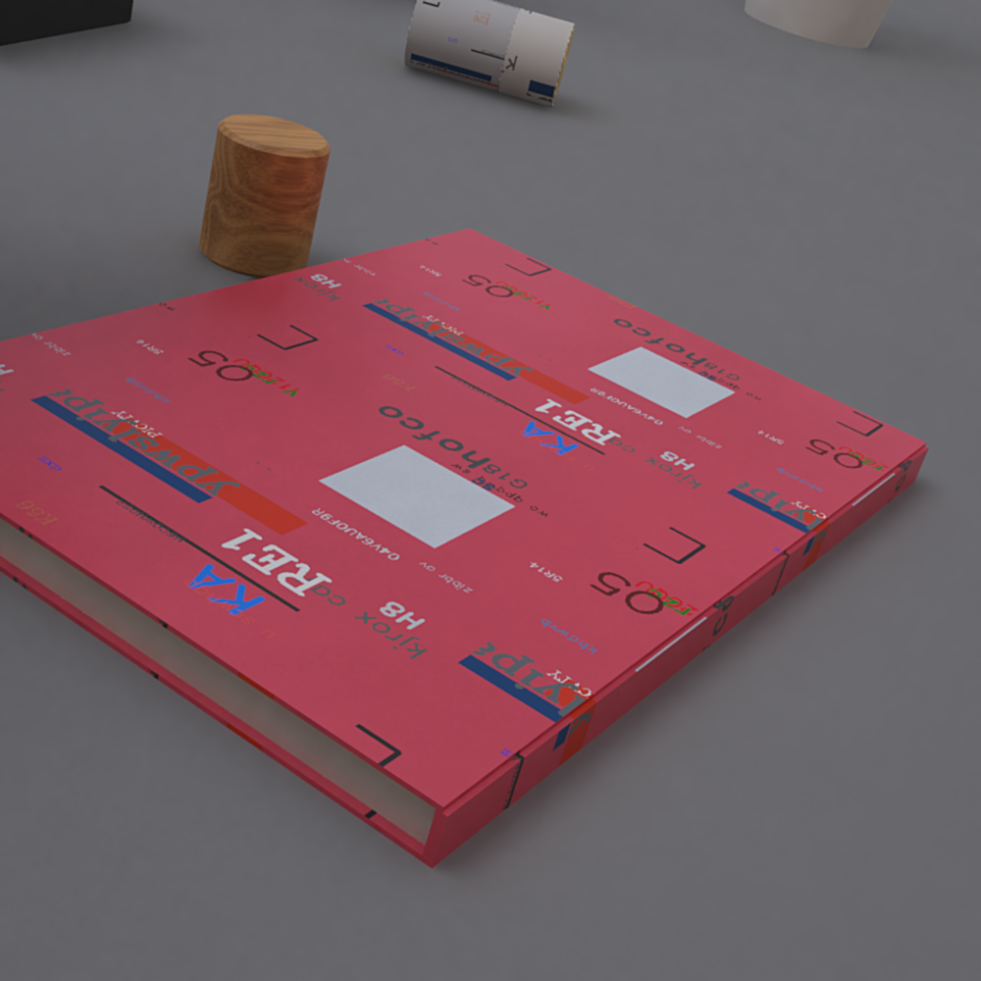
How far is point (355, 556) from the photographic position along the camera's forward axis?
26.2 cm

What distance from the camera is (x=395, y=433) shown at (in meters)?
0.31

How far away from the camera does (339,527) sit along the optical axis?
0.882 ft

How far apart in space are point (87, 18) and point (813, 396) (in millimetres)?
310

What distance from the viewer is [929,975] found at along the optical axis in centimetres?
22.1

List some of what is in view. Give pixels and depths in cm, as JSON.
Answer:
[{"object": "cylinder", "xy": [263, 195], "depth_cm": 37.5}]

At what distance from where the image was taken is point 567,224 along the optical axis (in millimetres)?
488

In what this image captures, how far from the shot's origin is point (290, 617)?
0.24 m

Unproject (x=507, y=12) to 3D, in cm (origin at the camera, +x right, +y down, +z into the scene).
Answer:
(0.7, -18.5, 59.8)

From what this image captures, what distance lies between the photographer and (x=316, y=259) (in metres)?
0.41

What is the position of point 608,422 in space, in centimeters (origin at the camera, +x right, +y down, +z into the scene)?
(2.6, -1.5, 33.6)

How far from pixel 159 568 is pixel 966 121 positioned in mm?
678

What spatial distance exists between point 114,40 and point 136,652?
364 mm

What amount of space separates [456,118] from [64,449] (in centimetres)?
33.0

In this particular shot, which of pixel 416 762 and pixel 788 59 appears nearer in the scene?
pixel 416 762

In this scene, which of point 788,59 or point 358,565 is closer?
point 358,565

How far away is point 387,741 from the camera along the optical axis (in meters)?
0.22

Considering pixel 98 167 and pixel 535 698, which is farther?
pixel 98 167
